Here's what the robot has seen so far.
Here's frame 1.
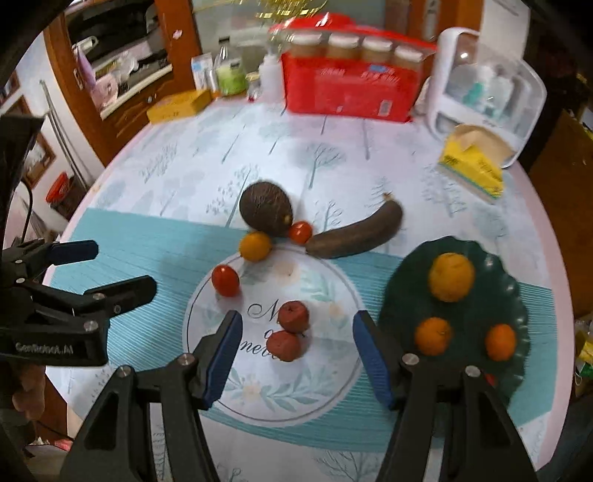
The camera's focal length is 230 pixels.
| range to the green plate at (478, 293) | 22.0 centimetres |
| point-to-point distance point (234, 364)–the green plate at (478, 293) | 30.6 centimetres |
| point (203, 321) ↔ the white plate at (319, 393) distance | 14.5 centimetres |
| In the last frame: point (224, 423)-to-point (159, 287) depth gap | 7.5 centimetres |
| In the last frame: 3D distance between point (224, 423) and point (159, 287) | 18.3 centimetres |
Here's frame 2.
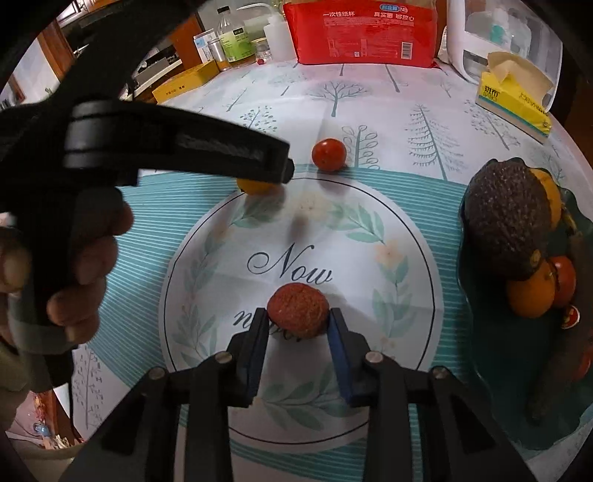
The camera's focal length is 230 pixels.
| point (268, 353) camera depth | 12.5 centimetres |
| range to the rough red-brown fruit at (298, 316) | 11.1 centimetres |
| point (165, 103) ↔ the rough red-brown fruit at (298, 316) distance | 64.4 centimetres |
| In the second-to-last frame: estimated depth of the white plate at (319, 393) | 19.1 centimetres |
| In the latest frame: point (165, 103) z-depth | 42.7 centimetres |
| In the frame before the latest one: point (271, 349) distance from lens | 19.4 centimetres |
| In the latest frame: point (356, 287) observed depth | 13.4 centimetres |
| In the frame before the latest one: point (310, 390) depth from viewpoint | 19.3 centimetres |
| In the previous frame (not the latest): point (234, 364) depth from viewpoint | 20.8 centimetres |
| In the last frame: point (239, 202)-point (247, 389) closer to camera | point (247, 389) |
